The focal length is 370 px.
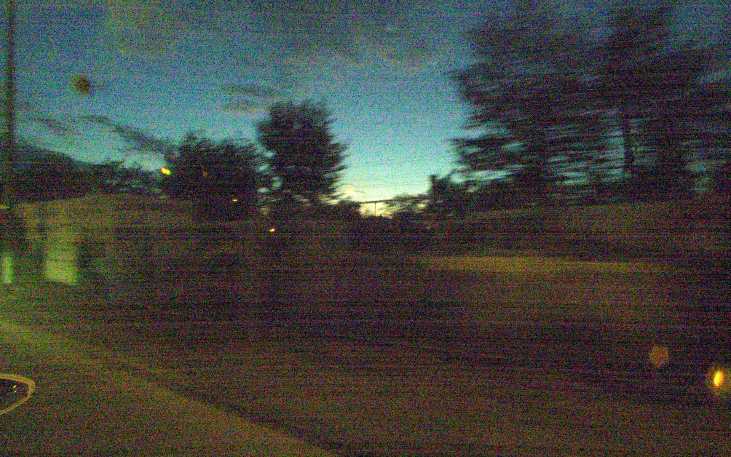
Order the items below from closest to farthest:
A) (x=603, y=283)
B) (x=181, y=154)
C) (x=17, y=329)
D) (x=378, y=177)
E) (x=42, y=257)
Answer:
(x=603, y=283)
(x=17, y=329)
(x=42, y=257)
(x=181, y=154)
(x=378, y=177)

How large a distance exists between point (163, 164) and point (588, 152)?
2890cm

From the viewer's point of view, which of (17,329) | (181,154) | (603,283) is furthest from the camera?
(181,154)

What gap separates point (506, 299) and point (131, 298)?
8.30 m

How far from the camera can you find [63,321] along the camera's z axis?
6.62 metres

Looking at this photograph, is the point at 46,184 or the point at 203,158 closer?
the point at 203,158

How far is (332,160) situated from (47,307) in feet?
52.1

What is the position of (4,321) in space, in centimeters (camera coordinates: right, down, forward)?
(-646, 148, 668)

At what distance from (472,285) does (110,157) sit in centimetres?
3720

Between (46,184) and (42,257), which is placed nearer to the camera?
(42,257)

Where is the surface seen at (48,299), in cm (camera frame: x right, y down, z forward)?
(-781, 153, 921)

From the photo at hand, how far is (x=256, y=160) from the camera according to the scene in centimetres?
2499

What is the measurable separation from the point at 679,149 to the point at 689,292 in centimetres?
1370

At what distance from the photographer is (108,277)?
9.48m

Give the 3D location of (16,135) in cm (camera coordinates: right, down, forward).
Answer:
(-1156, -319, 1238)

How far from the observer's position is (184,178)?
2236 cm

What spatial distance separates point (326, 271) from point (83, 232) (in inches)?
331

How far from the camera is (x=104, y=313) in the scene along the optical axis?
24.5ft

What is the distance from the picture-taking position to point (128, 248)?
430 inches

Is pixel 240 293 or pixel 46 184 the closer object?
pixel 240 293

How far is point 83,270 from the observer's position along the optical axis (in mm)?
11227

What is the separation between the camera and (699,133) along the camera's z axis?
1231 cm

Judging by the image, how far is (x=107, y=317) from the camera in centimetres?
709
